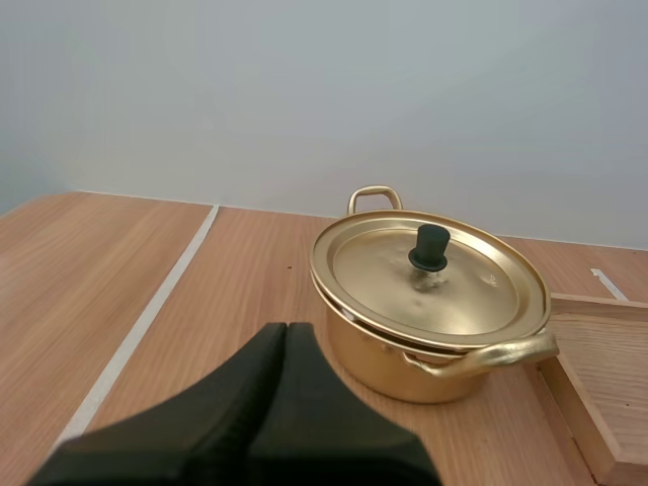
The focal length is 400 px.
depth check: pixel (593, 279) vs the pot @ (377, 352), which is farther
(1) the pot @ (377, 352)
(2) pixel (593, 279)
=> (2) pixel (593, 279)
Estimate the distance from the camera to pixel (45, 453).
(1) 14.2 cm
(2) 21.9 cm
=> (2) 21.9 cm
Report the depth value at pixel (35, 281).
(1) 34.0 cm
(2) 77.5 cm
(3) 51.3 cm
(4) 22.5 cm
=> (1) 34.0 cm
Please determine how far apart pixel (593, 279) and the pot @ (377, 352) are.
(1) 63.8 cm
(2) 31.9 cm
(3) 8.0 cm
(4) 15.9 cm
=> (2) 31.9 cm
Work out how far pixel (125, 275) is from the camera's viewpoint.
(1) 263.2 cm
(2) 36.0 cm
(3) 135.6 cm
(4) 69.8 cm
=> (2) 36.0 cm
